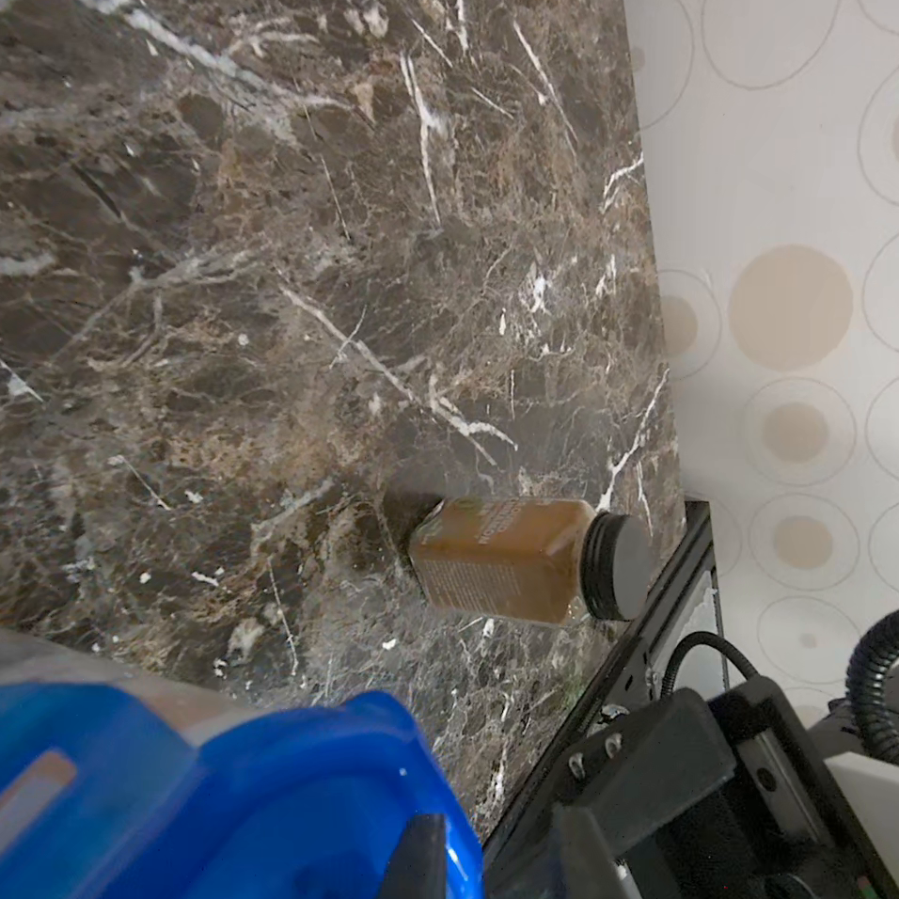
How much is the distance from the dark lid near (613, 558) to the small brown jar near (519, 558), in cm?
4.1 centimeters
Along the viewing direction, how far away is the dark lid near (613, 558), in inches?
9.8 inches, roughly.
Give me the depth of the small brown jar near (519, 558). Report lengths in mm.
268 millimeters or so.
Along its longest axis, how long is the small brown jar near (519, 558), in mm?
Looks like 112 millimeters.
